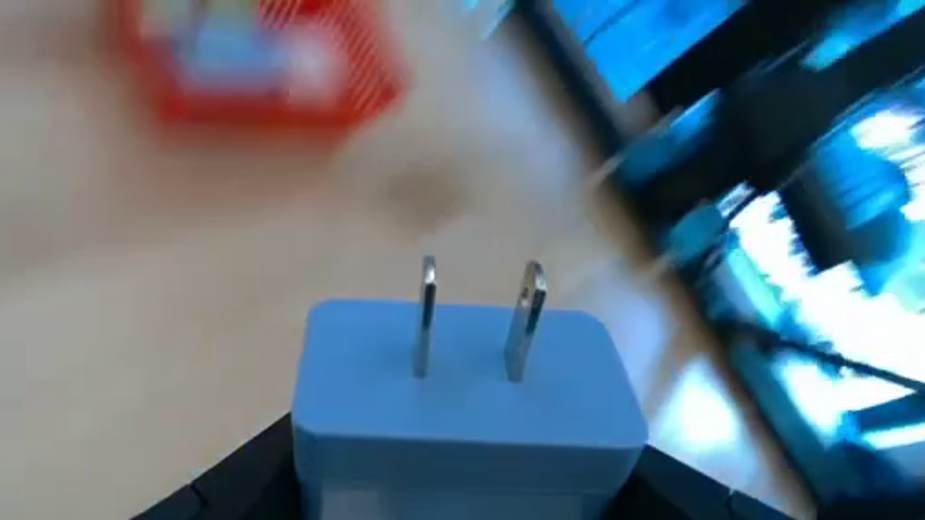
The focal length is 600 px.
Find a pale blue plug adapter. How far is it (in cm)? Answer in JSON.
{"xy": [460, 460], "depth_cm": 7.6}
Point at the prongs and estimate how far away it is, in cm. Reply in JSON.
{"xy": [524, 326], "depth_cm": 7.8}
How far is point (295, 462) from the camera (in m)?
0.080
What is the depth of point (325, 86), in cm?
35.7
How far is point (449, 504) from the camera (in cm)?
8.2
